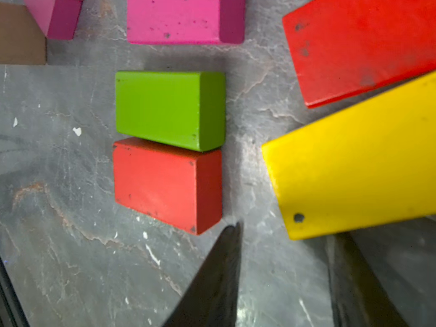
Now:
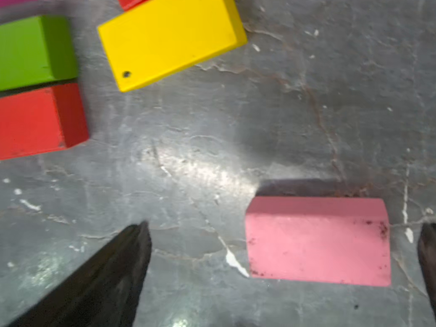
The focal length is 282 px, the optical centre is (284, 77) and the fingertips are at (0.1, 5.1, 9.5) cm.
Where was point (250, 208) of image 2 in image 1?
out of view
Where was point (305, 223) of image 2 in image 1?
out of view
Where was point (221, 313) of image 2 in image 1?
out of view
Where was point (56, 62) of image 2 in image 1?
[205, 132]
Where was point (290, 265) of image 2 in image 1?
out of view
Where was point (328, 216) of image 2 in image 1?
out of view
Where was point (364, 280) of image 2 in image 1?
out of view
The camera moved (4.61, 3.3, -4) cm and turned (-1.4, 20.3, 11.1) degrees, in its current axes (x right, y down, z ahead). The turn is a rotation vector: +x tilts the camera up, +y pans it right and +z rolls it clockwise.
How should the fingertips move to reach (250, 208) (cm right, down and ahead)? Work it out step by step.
Same point in image 1: out of view, so can't triangulate
Depth ≈ 12.5 cm
Right of the camera ≈ -1.5 cm
Down from the camera ≈ 5.4 cm
Offset = (right, down, depth) - fingertips = (-1.5, 5.4, 12.5) - (0.1, 5.1, 9.5) = (-1.6, 0.3, 3.0) cm
Would the fingertips close on that exact spot? no
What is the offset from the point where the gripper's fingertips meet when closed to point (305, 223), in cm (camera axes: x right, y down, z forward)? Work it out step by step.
Same point in image 1: out of view, so can't triangulate
Depth ≈ 11.8 cm
Right of the camera ≈ 0.9 cm
Down from the camera ≈ 5.7 cm
Offset = (right, down, depth) - fingertips = (0.9, 5.7, 11.8) - (0.1, 5.1, 9.5) = (0.8, 0.6, 2.3) cm
Would the fingertips close on that exact spot? no
